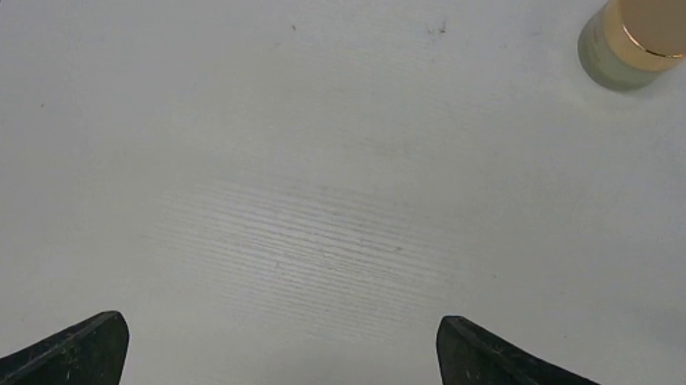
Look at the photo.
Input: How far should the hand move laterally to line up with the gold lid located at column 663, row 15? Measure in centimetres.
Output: right 20.3 cm
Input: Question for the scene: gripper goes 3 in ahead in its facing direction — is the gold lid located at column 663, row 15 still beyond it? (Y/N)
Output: Y
